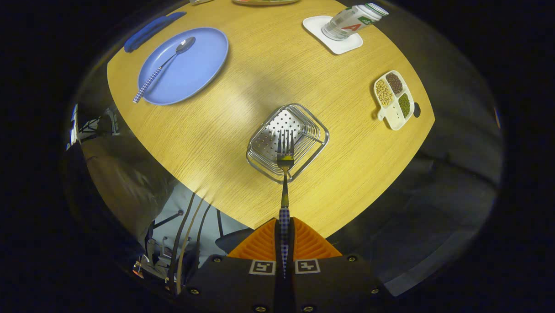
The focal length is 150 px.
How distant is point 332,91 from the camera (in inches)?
10.45

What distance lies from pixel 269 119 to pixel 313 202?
238 millimetres

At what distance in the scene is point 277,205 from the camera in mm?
328

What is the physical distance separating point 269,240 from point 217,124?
23.5 cm

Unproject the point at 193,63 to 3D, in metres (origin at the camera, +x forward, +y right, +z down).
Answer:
(0.202, -0.167, -0.210)

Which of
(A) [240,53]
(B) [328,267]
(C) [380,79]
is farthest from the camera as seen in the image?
(C) [380,79]

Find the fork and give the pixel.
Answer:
(285, 174)

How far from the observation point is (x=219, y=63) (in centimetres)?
20.2

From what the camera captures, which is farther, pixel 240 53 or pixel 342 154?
pixel 342 154

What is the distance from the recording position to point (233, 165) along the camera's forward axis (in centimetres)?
28.2

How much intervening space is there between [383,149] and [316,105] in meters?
0.23

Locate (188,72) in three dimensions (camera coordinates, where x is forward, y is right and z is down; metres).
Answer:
(0.206, -0.174, -0.187)

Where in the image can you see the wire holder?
(286,121)

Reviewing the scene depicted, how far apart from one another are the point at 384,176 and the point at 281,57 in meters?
0.43

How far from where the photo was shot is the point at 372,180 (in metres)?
0.34

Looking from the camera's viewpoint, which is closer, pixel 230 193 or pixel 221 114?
pixel 221 114

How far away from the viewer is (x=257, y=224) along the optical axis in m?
0.34

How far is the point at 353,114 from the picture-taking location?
0.934 feet

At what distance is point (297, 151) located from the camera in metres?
0.29
